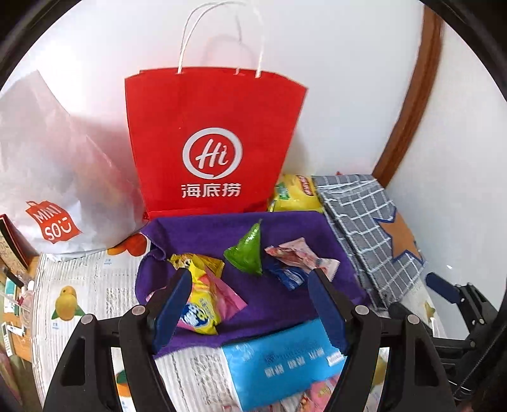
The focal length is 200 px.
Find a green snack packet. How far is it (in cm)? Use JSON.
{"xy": [243, 256], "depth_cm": 29.4}
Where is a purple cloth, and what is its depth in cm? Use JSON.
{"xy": [275, 308], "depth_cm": 27.5}
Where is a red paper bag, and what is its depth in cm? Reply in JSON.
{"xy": [212, 132], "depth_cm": 23.0}
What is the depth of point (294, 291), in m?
0.298
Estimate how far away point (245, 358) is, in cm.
17.3
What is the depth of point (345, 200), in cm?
43.2
